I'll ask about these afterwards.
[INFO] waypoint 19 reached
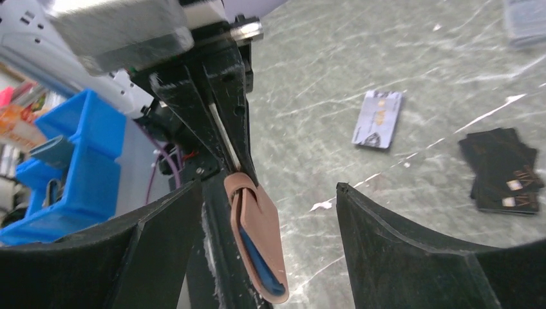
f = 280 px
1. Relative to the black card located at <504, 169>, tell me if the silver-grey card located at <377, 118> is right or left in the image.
left
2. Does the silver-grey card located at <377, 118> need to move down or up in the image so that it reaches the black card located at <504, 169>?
down
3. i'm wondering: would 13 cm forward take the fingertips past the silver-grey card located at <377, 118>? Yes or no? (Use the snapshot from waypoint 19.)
no
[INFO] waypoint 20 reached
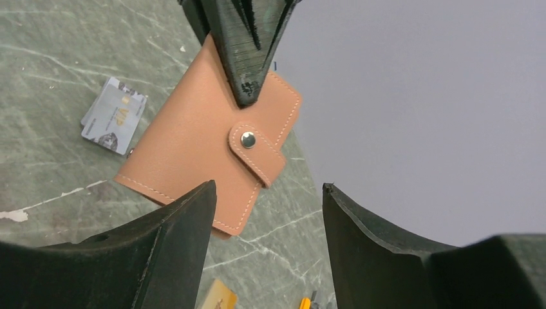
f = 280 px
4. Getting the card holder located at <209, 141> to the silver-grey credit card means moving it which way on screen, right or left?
left
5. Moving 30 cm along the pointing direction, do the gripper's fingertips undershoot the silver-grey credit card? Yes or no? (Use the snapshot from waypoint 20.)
no
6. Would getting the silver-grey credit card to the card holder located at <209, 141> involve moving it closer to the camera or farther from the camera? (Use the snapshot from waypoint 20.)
closer
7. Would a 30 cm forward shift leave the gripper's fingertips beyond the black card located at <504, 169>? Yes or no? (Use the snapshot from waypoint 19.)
yes
